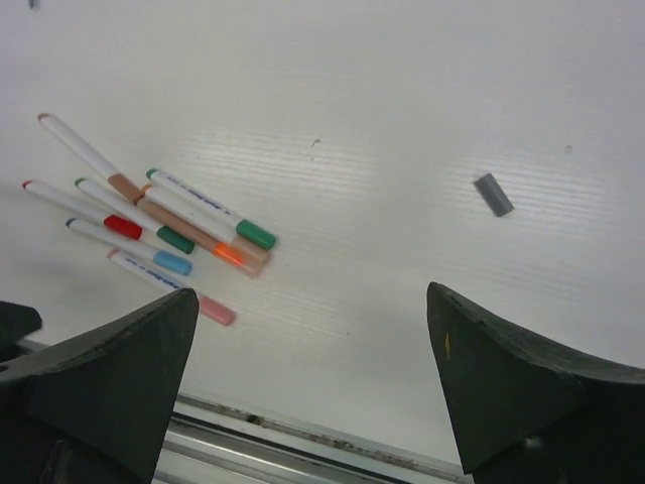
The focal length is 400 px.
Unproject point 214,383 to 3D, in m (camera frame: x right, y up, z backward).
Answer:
(-0.092, -0.115, -0.330)

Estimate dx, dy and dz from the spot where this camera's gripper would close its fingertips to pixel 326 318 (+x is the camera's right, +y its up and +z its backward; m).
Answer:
(0.007, -0.037, -0.159)

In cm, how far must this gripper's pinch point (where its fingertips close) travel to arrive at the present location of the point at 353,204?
16.2

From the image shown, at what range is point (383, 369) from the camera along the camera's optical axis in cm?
30.1

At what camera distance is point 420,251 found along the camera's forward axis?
0.292 meters

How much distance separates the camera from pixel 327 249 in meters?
0.306

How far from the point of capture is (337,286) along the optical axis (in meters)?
0.306

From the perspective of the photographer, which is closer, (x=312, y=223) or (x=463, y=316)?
(x=463, y=316)

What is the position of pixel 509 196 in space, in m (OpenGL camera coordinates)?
(0.130, 0.034, -0.278)

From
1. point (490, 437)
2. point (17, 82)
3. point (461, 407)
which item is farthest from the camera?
point (17, 82)

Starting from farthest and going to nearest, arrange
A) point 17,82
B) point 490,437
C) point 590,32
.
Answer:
point 17,82 > point 590,32 > point 490,437

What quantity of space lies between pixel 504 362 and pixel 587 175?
0.793 feet

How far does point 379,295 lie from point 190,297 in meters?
0.181

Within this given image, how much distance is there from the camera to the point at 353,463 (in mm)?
315

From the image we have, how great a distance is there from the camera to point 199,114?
324 millimetres

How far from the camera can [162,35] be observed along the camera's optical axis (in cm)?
32.7

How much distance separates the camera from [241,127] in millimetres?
317

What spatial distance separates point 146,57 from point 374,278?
0.263m

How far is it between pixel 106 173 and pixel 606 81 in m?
0.384

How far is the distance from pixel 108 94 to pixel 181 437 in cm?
30.2

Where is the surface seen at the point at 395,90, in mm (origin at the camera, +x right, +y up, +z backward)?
(52, 114, -291)

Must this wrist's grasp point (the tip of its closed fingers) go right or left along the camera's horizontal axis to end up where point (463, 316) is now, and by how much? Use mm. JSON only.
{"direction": "right", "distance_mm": 44}

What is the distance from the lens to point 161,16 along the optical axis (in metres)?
0.327

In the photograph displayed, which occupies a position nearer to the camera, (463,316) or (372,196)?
(463,316)

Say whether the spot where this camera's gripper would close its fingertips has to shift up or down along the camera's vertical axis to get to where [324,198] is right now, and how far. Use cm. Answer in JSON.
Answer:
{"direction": "up", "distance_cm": 5.5}

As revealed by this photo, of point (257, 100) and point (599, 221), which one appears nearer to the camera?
point (599, 221)
